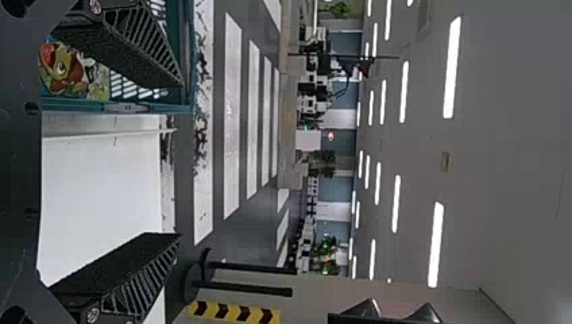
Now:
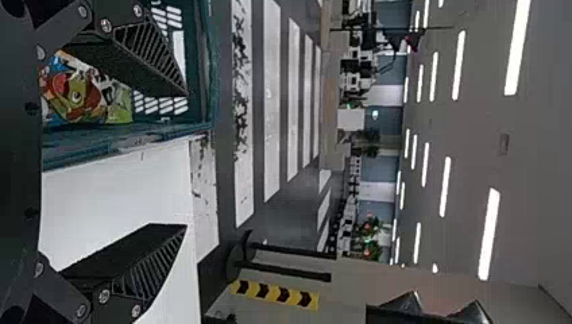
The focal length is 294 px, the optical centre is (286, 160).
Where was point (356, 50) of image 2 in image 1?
[313, 75]
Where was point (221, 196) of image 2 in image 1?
[180, 212]
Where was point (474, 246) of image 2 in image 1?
[423, 258]
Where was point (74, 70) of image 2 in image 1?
[62, 42]
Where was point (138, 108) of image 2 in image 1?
[115, 93]
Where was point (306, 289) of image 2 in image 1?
[267, 306]
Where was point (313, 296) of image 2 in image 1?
[275, 313]
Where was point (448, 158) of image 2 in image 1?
[398, 176]
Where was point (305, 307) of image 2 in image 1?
[266, 323]
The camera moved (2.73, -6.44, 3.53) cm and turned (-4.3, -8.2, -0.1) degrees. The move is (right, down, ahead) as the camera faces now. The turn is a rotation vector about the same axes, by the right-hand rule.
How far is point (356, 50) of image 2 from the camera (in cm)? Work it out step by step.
In image 1: (313, 75)
Lens distortion: small
Without the rotation = (313, 75) rotated by (4.3, 8.2, 0.1) degrees = (358, 48)
Parallax in x = 358 - 356 = 2 px, too small to triangulate
Depth ~ 863.8 cm
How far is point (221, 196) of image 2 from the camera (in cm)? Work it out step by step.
In image 1: (180, 212)
Lens distortion: small
Without the rotation = (180, 212) rotated by (4.3, 8.2, 0.1) degrees = (226, 188)
Parallax in y = 188 - 196 = -8 px, too small to triangulate
Depth ~ 237.7 cm
